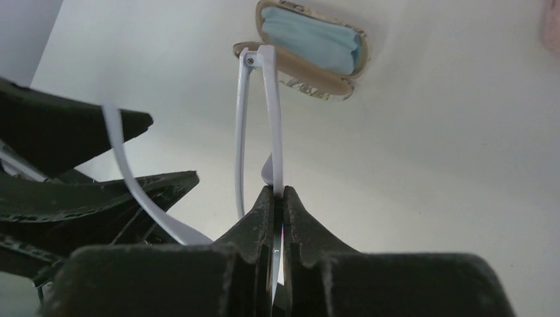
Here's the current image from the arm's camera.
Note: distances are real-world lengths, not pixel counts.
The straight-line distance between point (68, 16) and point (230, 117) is 43.2 cm.
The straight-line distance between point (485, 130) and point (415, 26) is 14.1 cm.
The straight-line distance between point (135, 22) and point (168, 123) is 20.2 cm.
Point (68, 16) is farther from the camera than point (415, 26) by 21.7 cm.
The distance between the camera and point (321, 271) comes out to 3.3 cm.
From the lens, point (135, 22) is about 47.9 cm away.
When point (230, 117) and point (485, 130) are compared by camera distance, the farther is point (230, 117).
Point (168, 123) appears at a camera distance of 42.7 cm.
